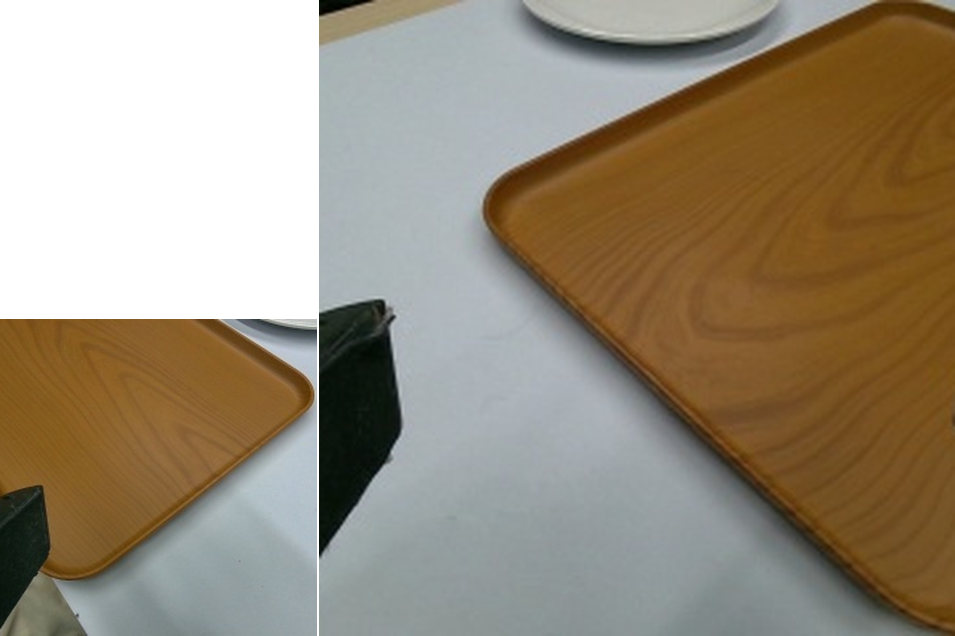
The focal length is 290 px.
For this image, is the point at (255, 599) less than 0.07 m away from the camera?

No

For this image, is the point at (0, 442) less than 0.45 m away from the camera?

Yes

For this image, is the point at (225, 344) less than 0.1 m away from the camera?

No

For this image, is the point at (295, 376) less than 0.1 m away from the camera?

No

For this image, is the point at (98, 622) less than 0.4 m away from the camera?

Yes

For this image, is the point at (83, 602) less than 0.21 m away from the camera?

Yes

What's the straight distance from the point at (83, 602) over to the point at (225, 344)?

0.270 m

